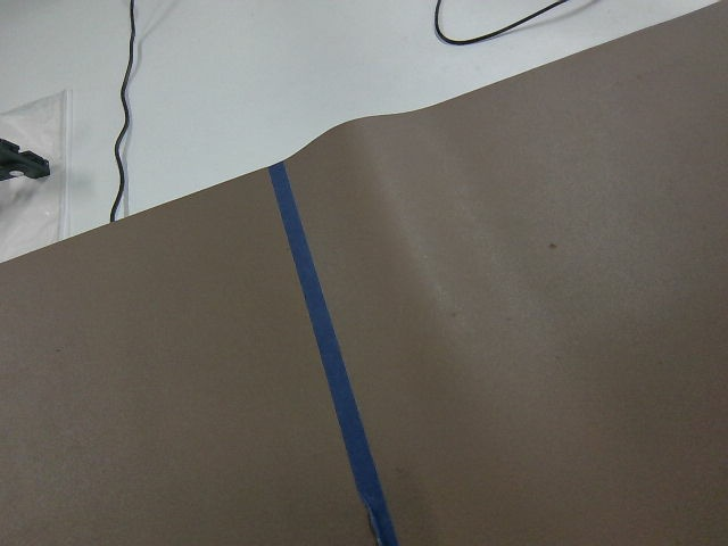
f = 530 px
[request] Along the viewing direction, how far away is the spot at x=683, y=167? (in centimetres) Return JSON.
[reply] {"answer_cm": 27.0}
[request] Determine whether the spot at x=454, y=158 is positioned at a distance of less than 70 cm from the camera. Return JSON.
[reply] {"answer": true}
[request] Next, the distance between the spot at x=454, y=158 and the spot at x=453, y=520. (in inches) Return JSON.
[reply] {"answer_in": 7.4}
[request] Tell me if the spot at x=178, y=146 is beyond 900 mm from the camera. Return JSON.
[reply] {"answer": false}
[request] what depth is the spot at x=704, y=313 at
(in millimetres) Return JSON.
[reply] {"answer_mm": 231}
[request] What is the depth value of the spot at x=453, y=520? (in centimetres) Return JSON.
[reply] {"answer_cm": 21.3}
